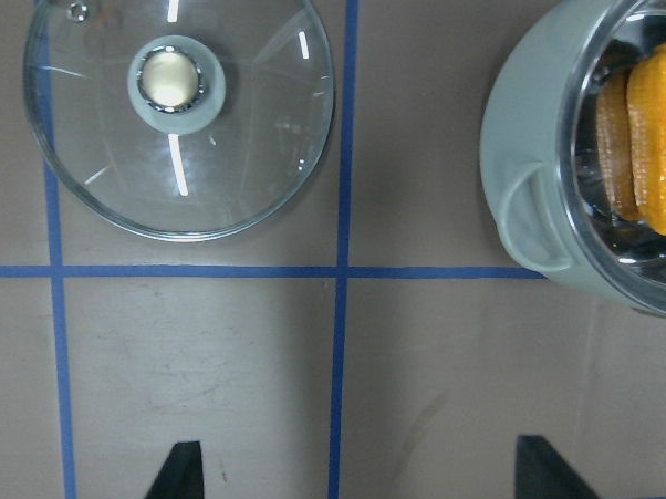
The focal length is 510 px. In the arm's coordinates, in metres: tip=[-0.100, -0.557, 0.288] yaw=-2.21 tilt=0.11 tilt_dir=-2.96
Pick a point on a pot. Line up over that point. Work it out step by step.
Pot: at (541, 179)
Where the gripper would land: (303, 274)
Error right in the picture ≈ 0.144 m
Error up in the picture ≈ 0.082 m
Picture right, in the arm's axes = (cos(yaw), sin(yaw)) = (cos(-2.21), sin(-2.21)) = (-0.597, -0.803)
Picture up, in the arm's axes = (-sin(yaw), cos(yaw)) = (0.803, -0.597)
Move = error right × picture right + error up × picture up = 0.144 × (-0.597, -0.803) + 0.082 × (0.803, -0.597) = (-0.020, -0.165) m
Goal = tip + move = (-0.100, -0.557) + (-0.020, -0.165) = (-0.120, -0.722) m
Distance to move = √((-0.020)² + (-0.165)²) = 0.166 m
Lined up before moving (within 0.02 m)? 0.166 ≥ 0.02, so no
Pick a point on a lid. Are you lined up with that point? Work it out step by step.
Lid: at (180, 113)
Where the gripper would land: (303, 274)
Error right in the picture ≈ -0.089 m
Error up in the picture ≈ 0.130 m
Picture right, in the arm's axes = (cos(yaw), sin(yaw)) = (cos(-2.21), sin(-2.21)) = (-0.597, -0.803)
Picture up, in the arm's axes = (-sin(yaw), cos(yaw)) = (0.803, -0.597)
Move = error right × picture right + error up × picture up = -0.089 × (-0.597, -0.803) + 0.130 × (0.803, -0.597) = (0.158, -0.006) m
Goal = tip + move = (-0.100, -0.557) + (0.158, -0.006) = (0.058, -0.563) m
Distance to move = √(0.158² + (-0.006)²) = 0.158 m
Lined up (within 0.02 m)? 0.158 ≥ 0.02, so no
